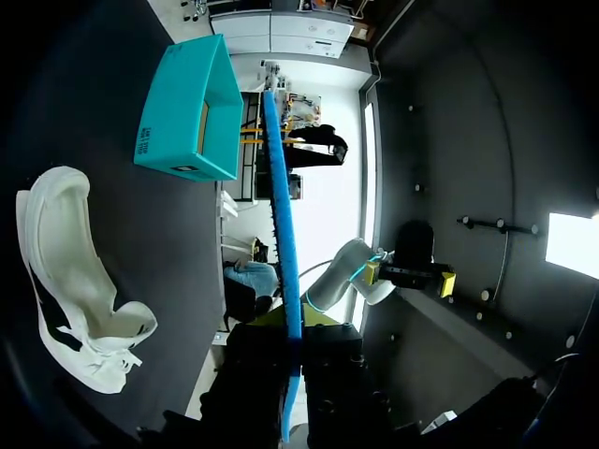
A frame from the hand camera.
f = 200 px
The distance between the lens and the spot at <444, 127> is 6.6 ft.
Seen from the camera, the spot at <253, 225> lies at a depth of 10.0 ft.
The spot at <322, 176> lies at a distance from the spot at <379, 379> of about 14.7 ft.
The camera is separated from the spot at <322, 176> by 10.3 ft.
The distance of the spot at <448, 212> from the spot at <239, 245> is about 10.4 ft.
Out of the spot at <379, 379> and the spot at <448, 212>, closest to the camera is the spot at <448, 212>.
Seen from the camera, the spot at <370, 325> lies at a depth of 10.7 ft.
